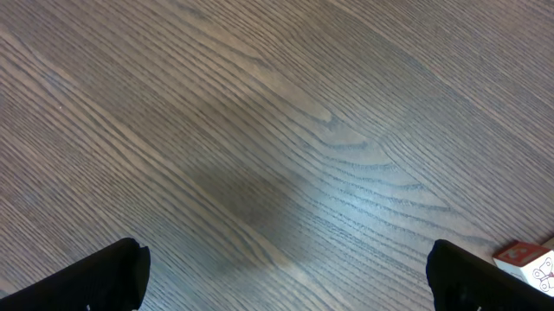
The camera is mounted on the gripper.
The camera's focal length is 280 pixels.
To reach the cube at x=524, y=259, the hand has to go right.
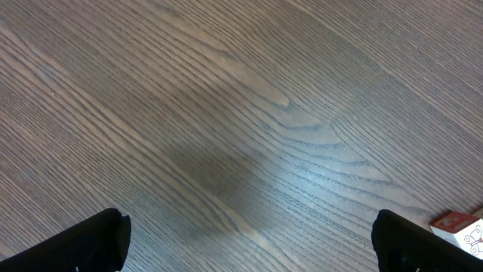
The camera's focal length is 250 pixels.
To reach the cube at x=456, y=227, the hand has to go right.
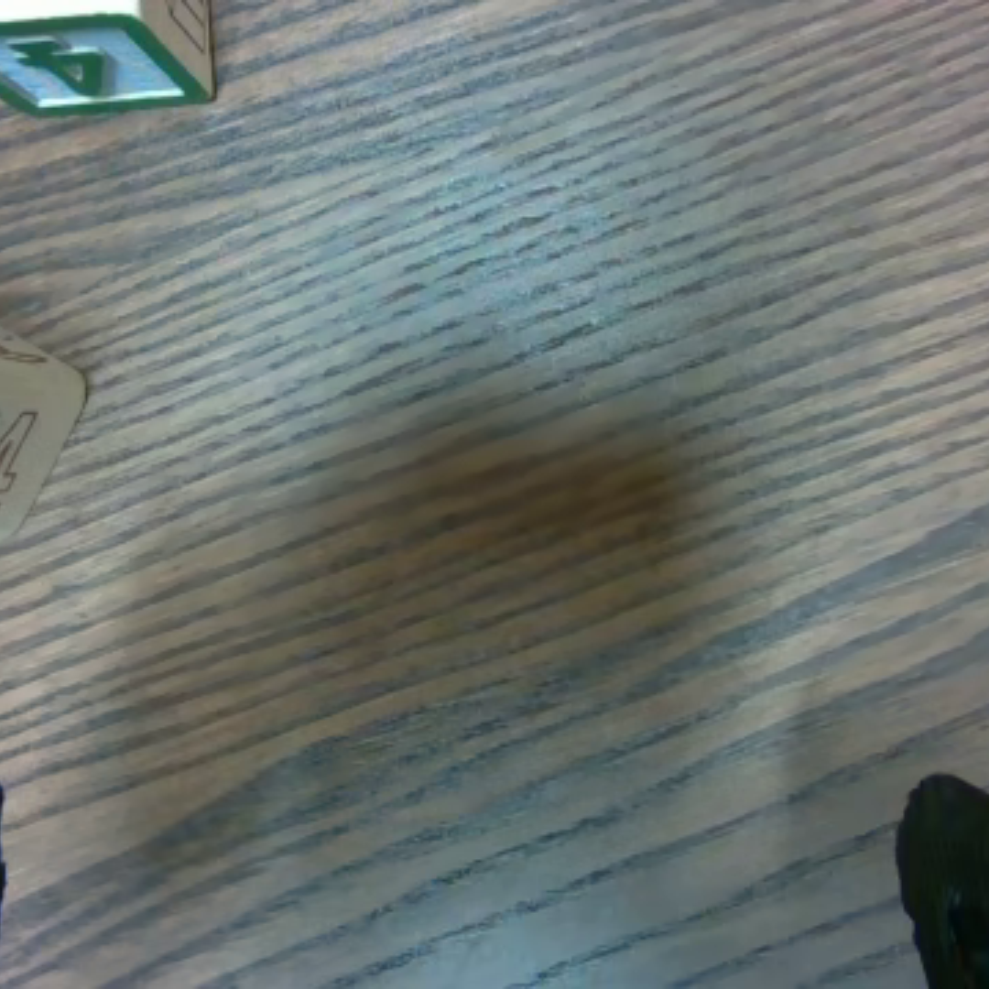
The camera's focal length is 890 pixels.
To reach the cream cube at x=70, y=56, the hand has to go left.
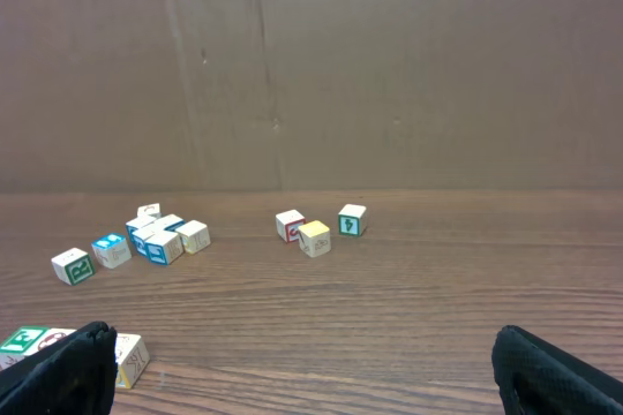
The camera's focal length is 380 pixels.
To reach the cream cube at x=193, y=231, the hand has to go left.
